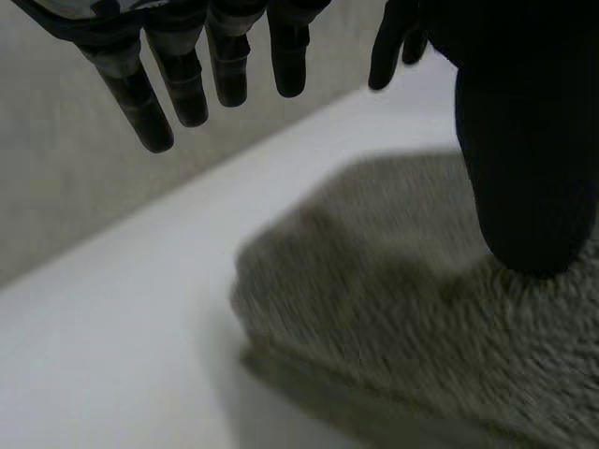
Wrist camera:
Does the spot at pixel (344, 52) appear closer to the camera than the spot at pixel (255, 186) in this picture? nope
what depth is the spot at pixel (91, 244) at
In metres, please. 0.596 meters
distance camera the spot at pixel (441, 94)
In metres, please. 0.520 meters
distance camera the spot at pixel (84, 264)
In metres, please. 0.511 meters
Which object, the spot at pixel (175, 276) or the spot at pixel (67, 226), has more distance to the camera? the spot at pixel (67, 226)
